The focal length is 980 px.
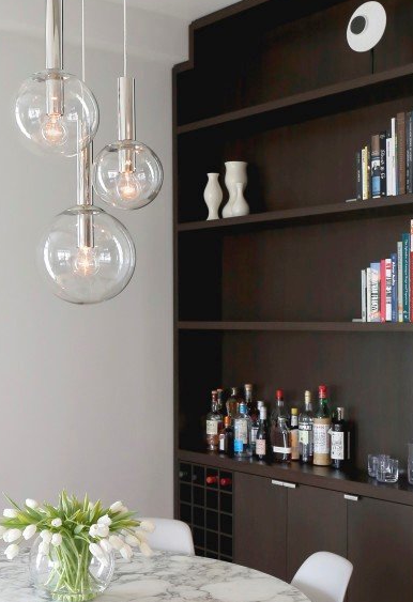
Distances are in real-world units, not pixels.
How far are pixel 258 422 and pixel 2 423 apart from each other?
3.79 feet

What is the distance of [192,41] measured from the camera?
4676 mm

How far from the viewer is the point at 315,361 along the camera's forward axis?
437cm

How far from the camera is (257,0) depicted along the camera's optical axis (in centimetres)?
429

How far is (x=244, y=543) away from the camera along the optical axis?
4219mm

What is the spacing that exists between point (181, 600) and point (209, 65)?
115 inches

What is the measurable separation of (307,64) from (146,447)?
6.14 ft

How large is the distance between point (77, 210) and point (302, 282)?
2.20 meters

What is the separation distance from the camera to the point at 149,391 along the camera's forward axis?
15.3ft

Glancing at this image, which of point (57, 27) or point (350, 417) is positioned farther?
point (350, 417)

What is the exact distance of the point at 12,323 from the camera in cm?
420

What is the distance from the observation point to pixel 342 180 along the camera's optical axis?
14.0 feet

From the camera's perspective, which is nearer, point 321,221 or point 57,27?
point 57,27

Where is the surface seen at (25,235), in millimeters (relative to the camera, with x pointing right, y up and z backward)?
(-783, 280, -4248)

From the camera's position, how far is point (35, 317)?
14.0ft

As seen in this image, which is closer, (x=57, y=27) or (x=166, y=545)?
(x=57, y=27)

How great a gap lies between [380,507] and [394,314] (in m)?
0.72

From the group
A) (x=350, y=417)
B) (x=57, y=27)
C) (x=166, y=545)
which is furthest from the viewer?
(x=350, y=417)

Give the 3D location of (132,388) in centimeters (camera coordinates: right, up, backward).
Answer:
(-35, -41, -461)

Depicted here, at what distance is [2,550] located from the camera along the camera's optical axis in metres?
3.27

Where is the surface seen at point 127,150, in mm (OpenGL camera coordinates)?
(-202, 380, -2542)

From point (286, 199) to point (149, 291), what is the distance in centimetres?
76

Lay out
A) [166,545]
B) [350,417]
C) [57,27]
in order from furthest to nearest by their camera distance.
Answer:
[350,417], [166,545], [57,27]
